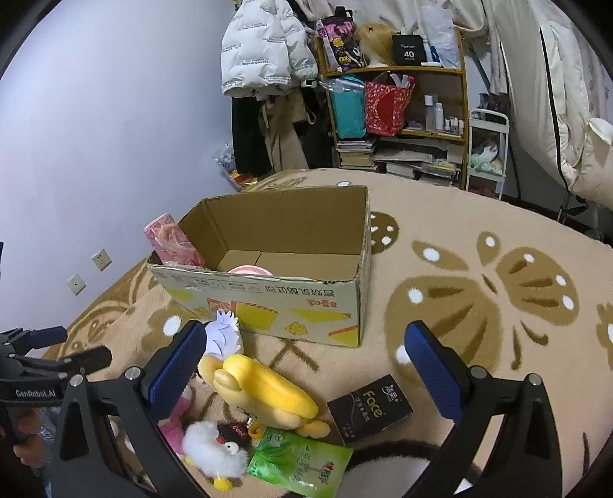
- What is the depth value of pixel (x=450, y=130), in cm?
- roughly 86.3 cm
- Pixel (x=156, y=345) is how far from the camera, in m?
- roughly 0.268 m
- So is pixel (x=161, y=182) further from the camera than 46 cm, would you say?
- yes
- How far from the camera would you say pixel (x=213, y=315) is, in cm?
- roughly 27.1 cm
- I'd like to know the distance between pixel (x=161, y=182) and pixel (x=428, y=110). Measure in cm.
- roughly 139.5 cm
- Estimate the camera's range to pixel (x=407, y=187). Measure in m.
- roughly 0.484 m
